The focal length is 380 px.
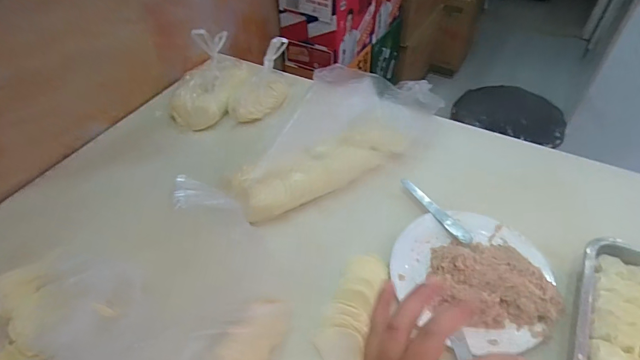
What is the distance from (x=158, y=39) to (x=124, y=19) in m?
0.082

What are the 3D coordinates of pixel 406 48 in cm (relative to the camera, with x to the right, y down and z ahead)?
(39.7, -60.4, 173.1)

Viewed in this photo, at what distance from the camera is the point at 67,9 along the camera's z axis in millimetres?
742

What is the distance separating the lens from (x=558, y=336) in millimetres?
498

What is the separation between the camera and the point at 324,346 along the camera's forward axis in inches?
18.37

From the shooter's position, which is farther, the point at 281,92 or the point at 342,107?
the point at 281,92

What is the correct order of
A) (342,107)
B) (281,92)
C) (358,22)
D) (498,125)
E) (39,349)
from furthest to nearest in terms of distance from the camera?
(358,22) → (498,125) → (281,92) → (342,107) → (39,349)

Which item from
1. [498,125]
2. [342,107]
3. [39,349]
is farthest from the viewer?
[498,125]

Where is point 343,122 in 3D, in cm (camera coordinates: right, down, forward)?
(4.4, -10.9, 71.6)

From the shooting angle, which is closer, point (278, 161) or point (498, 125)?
point (278, 161)

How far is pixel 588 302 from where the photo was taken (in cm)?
48.0

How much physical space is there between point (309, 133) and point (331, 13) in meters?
0.591

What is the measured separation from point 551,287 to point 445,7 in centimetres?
176.1

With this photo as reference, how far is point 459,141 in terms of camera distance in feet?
2.382

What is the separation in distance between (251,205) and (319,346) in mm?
247

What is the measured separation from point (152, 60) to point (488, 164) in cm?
79.4

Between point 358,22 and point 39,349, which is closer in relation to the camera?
point 39,349

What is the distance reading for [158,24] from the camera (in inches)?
34.94

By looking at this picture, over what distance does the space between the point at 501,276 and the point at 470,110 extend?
0.719 meters

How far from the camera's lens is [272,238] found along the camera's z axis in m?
0.610

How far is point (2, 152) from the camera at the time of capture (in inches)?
28.03

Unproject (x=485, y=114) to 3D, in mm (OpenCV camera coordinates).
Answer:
(481, -190, 1092)

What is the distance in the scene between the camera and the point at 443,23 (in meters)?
1.959
